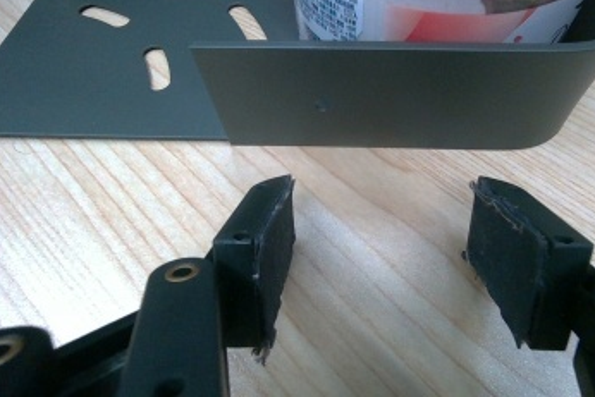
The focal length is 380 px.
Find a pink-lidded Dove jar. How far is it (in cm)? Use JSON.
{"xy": [465, 14], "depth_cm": 8.8}
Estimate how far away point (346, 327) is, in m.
0.098
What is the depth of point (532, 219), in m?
0.070
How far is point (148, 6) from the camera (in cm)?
16.5
